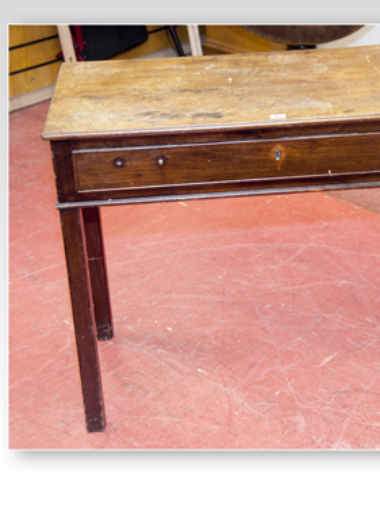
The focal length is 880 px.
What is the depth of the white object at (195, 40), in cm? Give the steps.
Edges: (192, 24), (197, 56)
Actual size ≈ 20.3 cm
Size in the image = √((197 - 192)² + (56 - 24)²) = 32 px
Distance = focal length · actual size / size in the image = 880 · 20.3 / 32 = 558.2 cm
